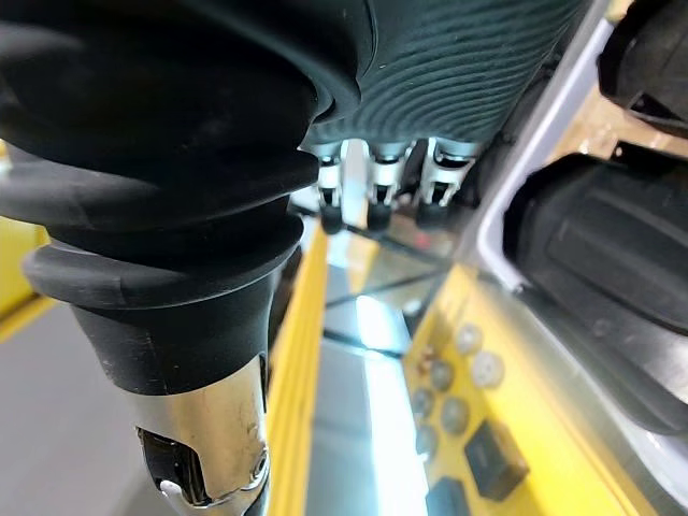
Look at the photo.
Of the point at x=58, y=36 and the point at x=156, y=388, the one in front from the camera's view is the point at x=58, y=36.
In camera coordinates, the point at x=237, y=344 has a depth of seven centimetres.
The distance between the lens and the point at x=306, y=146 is eleven centimetres.
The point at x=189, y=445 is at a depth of seven centimetres.
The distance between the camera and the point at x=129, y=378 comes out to six centimetres.
